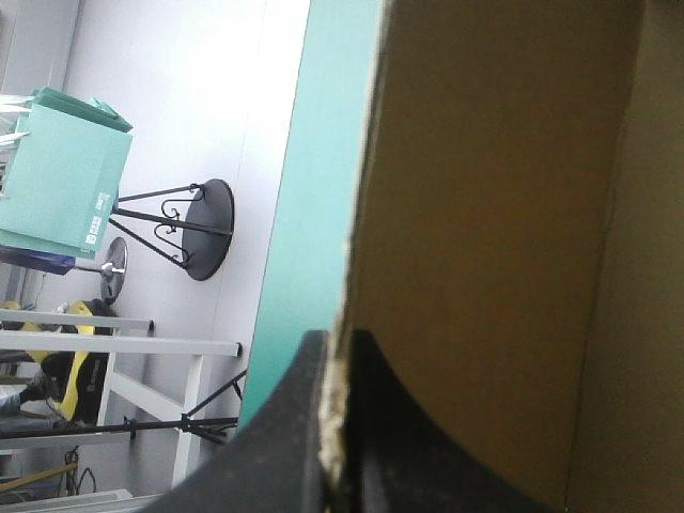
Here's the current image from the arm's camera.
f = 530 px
Q: Is it the case that the point at x=462, y=477 is closer to the camera than the point at x=281, y=399?
A: Yes.
Q: Of the two, the point at x=89, y=388 and the point at x=403, y=439, which is closest to the camera?
A: point at x=403, y=439
Q: What distance separates the point at x=450, y=480 from the camera? (Unit: mm) Number only.
A: 65
Q: distance from camera to the point at x=361, y=64? (Unit: mm) Number only.
A: 497
Q: what depth is the point at x=307, y=456 at
(Unit: mm) Number only.
A: 70
Q: What's the length of the vector from the point at x=281, y=399 to the point at x=450, y=480? (Unit: mm) Number only.
A: 32
